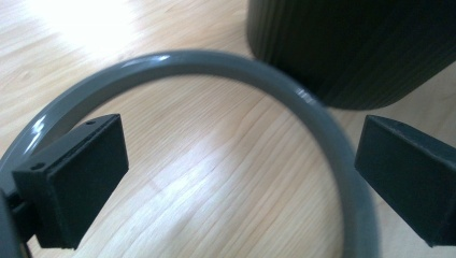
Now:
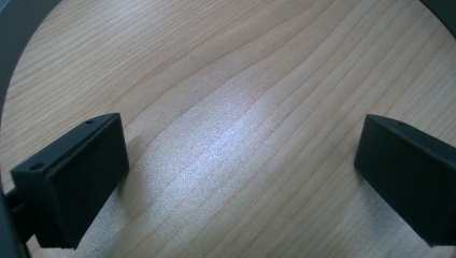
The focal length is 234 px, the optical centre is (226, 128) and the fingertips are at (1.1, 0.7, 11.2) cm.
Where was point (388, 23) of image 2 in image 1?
[284, 145]
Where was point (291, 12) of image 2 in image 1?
[219, 142]
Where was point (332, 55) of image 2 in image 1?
[245, 176]
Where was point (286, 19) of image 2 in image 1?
[215, 150]
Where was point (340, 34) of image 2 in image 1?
[252, 157]
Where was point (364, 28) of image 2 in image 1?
[267, 151]
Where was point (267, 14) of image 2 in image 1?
[203, 146]
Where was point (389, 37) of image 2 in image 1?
[284, 156]
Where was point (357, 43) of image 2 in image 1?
[262, 164]
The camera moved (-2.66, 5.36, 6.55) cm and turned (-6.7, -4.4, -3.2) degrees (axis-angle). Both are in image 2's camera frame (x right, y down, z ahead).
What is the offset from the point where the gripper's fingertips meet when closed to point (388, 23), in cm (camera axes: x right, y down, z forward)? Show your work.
In image 1: (284, 145)
Lens distortion: small
With the camera's turn undone = (284, 145) rotated by (6.7, 4.4, 3.2) degrees = (303, 121)
Parallax in y = 121 - 23 = 98 px
Pixels from centre = 121 - 128 = -7 px
Depth = (focal length × move down - pixels from centre × move ahead) / parallax = (234 × 5.36 - (-7) × 6.55) / 98 = (1254.24 - (-45.85)) / 98 = 1300.09 / 98 = 13.3 cm
Right of the camera ≈ 9.3 cm
Down from the camera ≈ -6.1 cm
Offset = (right, down, depth) - fingertips = (9.3, -6.1, 13.3) - (1.1, 0.7, 11.2) = (8.2, -6.8, 2.1) cm
Between the fingers? no
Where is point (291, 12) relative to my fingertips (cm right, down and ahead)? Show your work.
In image 1: (219, 142)
Lens distortion: small
With the camera's turn undone = (219, 142) rotated by (6.7, 4.4, 3.2) degrees = (237, 115)
Parallax in y = 115 - 12 = 103 px
Pixels from centre = 115 - 128 = -13 px
Depth = (focal length × move down - pixels from centre × move ahead) / parallax = (234 × 5.36 - (-13) × 6.55) / 103 = (1254.24 - (-85.15)) / 103 = 1339.39 / 103 = 13.0 cm
Right of the camera = (x - centre x) × depth / focal length = (291 - 226) × 13.0 / 234 = 3.6 cm
Down from the camera = (y - centre y) × depth / focal length = (12 - 128) × 13.0 / 234 = -6.4 cm
Offset = (right, down, depth) - fingertips = (3.6, -6.4, 13.0) - (1.1, 0.7, 11.2) = (2.5, -7.1, 1.8) cm
Between the fingers? no
